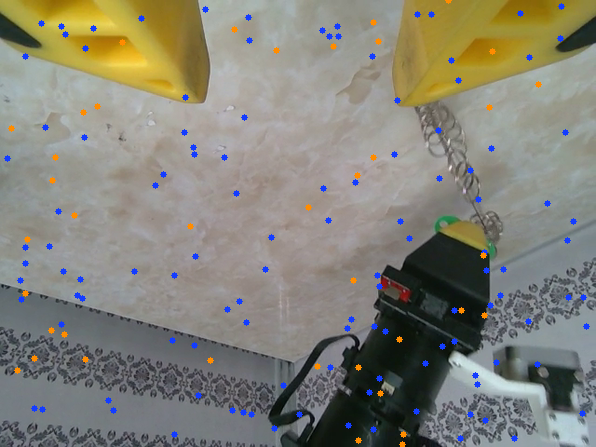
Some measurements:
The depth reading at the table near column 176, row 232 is 49.8 cm.
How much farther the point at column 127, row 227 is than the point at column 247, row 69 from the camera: 15.2 cm.
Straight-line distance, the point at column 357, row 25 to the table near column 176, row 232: 34.1 cm.
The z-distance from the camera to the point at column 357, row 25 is 31.0 cm.
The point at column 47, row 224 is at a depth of 47.0 cm.
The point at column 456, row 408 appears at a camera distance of 61.3 cm.
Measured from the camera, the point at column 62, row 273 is 55.3 cm away.
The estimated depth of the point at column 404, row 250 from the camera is 56.5 cm.
